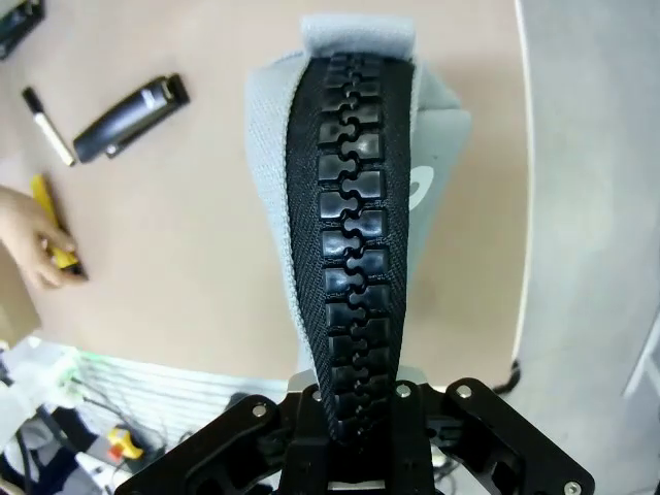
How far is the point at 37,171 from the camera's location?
1.234 ft

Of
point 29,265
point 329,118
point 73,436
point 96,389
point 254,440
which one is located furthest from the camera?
point 73,436

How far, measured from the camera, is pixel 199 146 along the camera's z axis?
315mm

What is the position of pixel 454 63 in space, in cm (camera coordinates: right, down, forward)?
(9.2, -14.2, 24.2)

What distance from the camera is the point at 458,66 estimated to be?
24.3cm

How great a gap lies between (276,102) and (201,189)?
0.276 metres

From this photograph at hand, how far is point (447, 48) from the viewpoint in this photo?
0.785ft

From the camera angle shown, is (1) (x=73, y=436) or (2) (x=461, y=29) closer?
(2) (x=461, y=29)

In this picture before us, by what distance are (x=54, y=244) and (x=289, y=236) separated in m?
0.465

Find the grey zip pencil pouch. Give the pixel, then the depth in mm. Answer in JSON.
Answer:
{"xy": [356, 206], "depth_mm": 71}

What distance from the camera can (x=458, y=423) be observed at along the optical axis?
0.309 feet

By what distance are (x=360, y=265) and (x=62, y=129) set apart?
1.452ft

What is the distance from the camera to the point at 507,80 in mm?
238

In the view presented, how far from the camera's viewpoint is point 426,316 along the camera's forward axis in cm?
33.3

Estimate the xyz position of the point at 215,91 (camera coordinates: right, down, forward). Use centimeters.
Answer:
(-9.9, -14.1, 29.1)

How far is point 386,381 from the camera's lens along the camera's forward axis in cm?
8.2

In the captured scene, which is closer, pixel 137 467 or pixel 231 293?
pixel 231 293

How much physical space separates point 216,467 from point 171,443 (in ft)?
3.070
